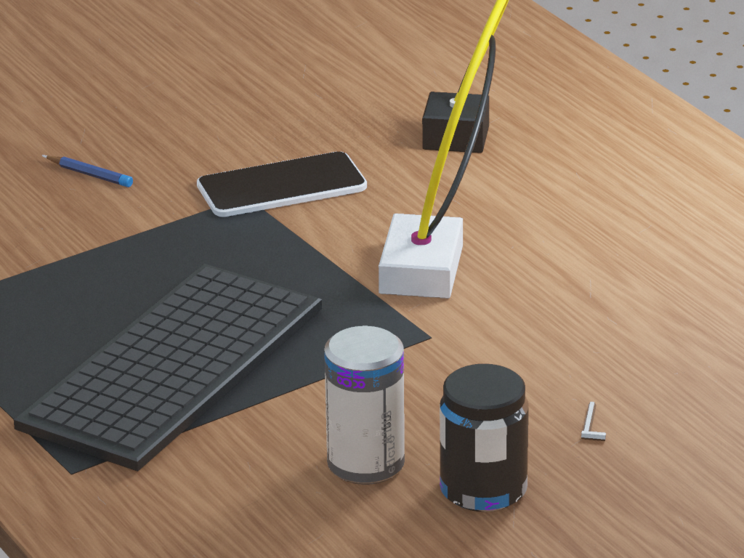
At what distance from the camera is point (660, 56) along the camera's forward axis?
5.24 metres

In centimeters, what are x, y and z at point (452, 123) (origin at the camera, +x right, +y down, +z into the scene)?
(7.4, -14.3, 279.0)

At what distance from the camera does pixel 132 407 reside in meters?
2.65

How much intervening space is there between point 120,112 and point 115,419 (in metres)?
0.60

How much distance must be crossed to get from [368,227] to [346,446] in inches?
17.08

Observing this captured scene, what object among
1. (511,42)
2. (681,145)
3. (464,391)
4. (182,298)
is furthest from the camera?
(511,42)

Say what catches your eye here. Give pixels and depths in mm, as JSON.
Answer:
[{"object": "jar", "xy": [484, 437], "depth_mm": 2494}, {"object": "can", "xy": [365, 405], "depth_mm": 2529}]

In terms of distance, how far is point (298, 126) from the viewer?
10.243 feet

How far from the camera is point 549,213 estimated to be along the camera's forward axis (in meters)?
2.96

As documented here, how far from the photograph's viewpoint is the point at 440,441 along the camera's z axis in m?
2.53

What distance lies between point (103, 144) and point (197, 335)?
41.0 centimetres

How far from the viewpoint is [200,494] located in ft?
8.42

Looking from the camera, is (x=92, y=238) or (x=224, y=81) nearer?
(x=92, y=238)

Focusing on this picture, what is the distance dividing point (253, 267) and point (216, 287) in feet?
0.24

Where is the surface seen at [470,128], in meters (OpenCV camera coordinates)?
(0.099, -0.151, 3.053)

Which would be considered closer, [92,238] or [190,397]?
[190,397]

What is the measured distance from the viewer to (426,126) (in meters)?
3.06

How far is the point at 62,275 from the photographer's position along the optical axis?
287.2cm
